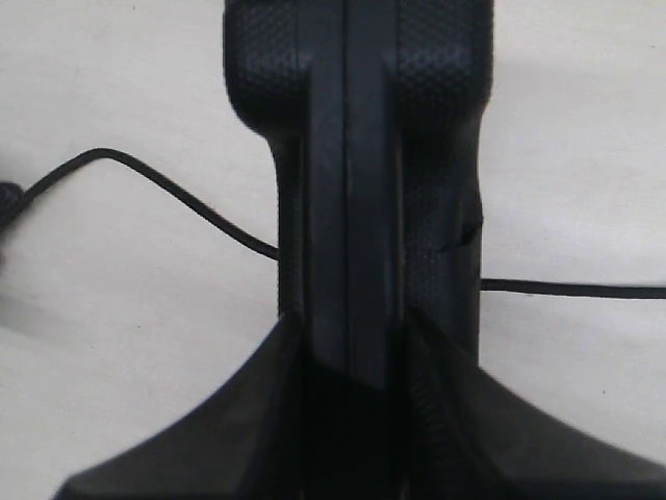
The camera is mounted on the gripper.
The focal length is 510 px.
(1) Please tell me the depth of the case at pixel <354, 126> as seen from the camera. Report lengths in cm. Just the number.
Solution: 10.1
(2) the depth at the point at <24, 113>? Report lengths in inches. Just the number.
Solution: 14.4
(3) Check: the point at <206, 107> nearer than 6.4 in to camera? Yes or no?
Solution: No
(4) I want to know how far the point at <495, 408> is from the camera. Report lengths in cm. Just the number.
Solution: 7.3
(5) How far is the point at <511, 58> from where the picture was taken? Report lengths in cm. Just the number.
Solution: 30.4
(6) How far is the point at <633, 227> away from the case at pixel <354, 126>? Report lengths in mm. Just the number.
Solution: 252
